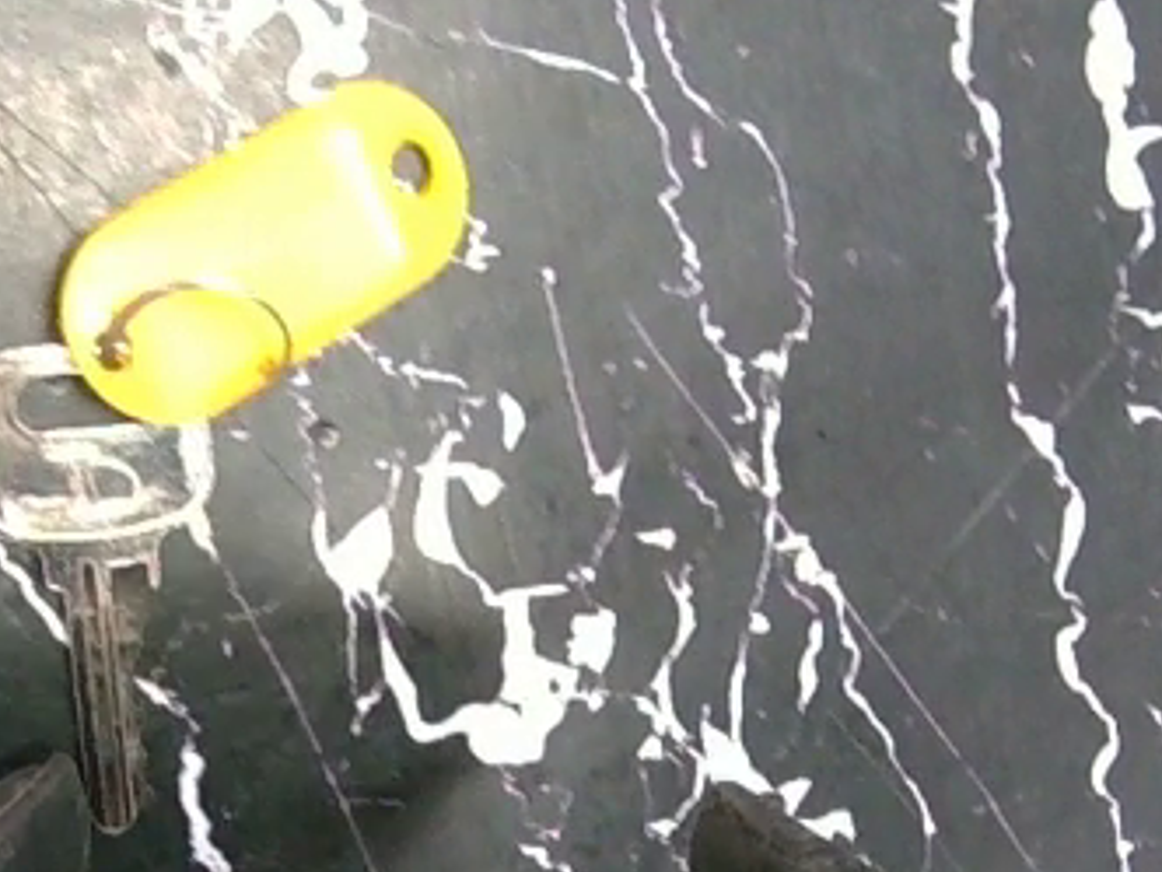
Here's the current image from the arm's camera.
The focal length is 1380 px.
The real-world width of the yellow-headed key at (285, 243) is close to 2 centimetres.
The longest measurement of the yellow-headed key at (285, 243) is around 5 centimetres.
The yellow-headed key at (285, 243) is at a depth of 14 centimetres.
